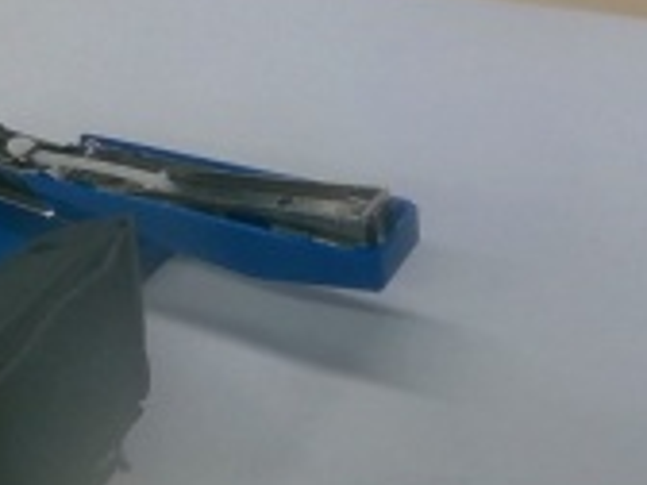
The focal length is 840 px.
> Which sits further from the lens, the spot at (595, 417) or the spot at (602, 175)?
The spot at (602, 175).
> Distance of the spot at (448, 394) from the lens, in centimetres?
20.3 cm.
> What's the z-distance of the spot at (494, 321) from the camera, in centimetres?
21.9 cm.
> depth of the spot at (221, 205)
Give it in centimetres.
21.9 cm.
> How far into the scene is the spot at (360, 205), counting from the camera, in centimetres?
20.1 cm.
